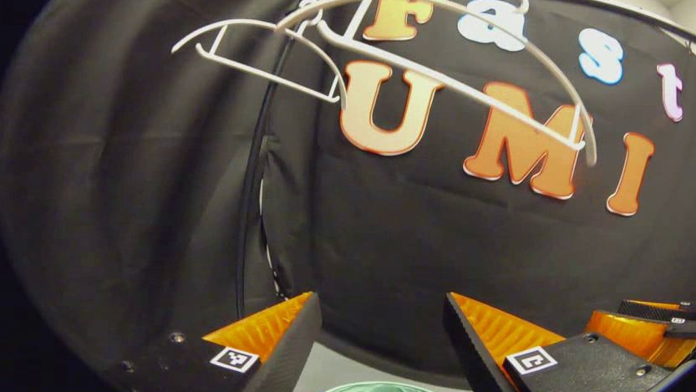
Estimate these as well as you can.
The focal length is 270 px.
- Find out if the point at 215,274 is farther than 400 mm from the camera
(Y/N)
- Y
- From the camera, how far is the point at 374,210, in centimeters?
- I'd say 81.5 cm.
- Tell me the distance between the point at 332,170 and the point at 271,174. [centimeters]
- Estimated: 24.8 cm.
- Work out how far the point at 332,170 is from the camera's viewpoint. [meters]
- Roughly 0.849 m from the viewpoint.
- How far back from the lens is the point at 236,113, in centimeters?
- Depth: 74.0 cm.
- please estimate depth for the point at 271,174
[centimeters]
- About 94.7 cm from the camera.
